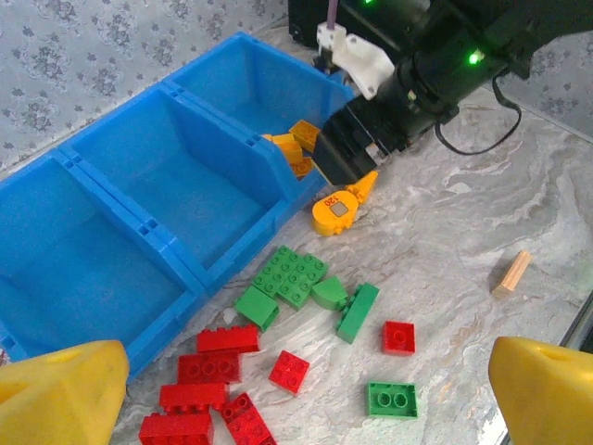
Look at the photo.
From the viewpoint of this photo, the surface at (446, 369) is 39.5 centimetres away.
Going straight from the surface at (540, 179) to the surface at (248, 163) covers 42.9 centimetres.
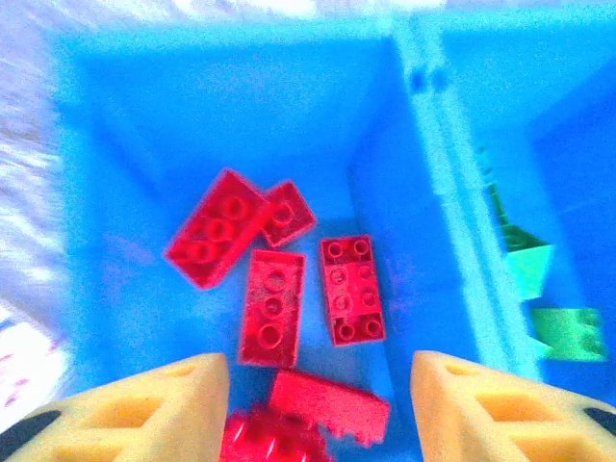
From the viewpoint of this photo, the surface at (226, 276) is 23.8 centimetres away.
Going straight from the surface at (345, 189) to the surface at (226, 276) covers 9.8 centimetres.
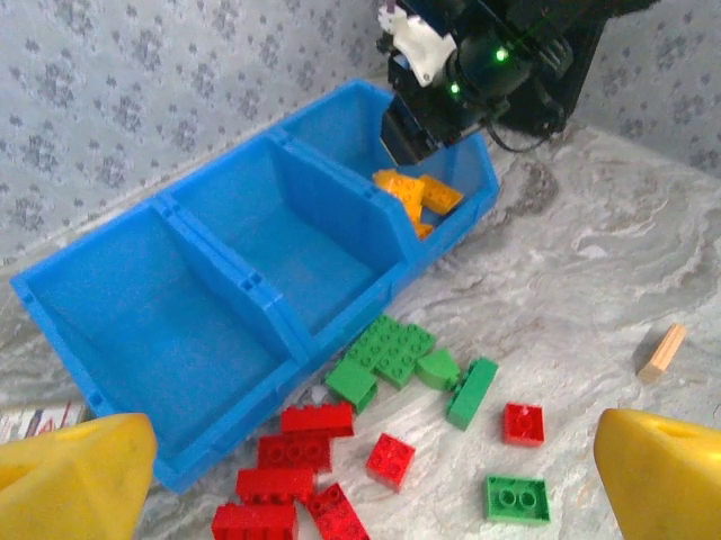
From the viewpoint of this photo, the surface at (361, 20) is 76.6 centimetres away.
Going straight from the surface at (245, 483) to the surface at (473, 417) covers 21.2 centimetres.
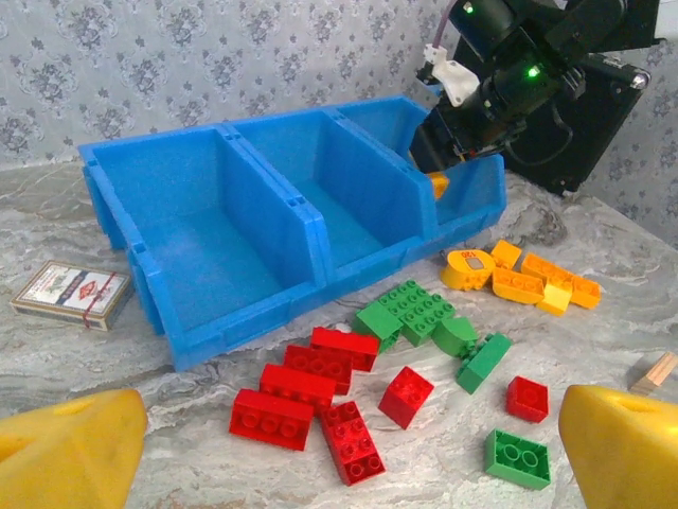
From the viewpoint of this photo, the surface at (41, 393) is 34.2 centimetres away.
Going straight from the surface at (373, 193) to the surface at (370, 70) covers 37.0 centimetres.
